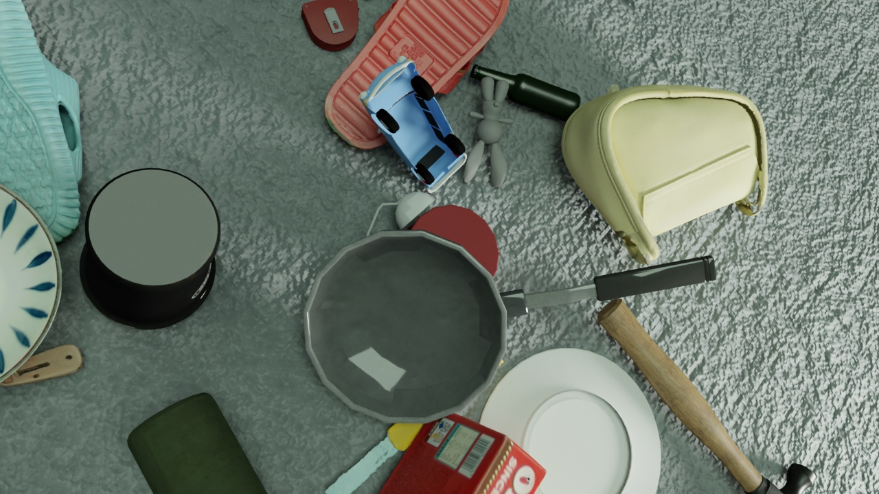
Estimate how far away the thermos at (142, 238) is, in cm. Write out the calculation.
Edge pixels: (150, 168), (150, 329)
True span across the view ≈ 11.8 cm
Span in the image = 329 - 168 = 161 px
Focal length ≈ 630 px
Distance = focal length × true span / span in the image = 630 × 11.8 / 161 = 46.2 cm
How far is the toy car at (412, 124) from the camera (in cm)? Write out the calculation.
Edge pixels: (379, 73), (453, 174)
True span across the view ≈ 11.8 cm
Span in the image = √((453 - 379)² + (174 - 73)²) = 125 px
Distance = focal length × true span / span in the image = 630 × 11.8 / 125 = 59.5 cm
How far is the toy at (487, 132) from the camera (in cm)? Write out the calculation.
Edge pixels: (503, 80), (491, 184)
True span across the view ≈ 11.0 cm
Span in the image = √((503 - 491)² + (184 - 80)²) = 105 px
Distance = focal length × true span / span in the image = 630 × 11.0 / 105 = 66.0 cm
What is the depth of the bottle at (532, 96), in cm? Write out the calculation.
Edge pixels: (470, 70), (576, 109)
True span across the view ≈ 12.3 cm
Span in the image = √((576 - 470)² + (109 - 70)²) = 113 px
Distance = focal length × true span / span in the image = 630 × 12.3 / 113 = 68.6 cm
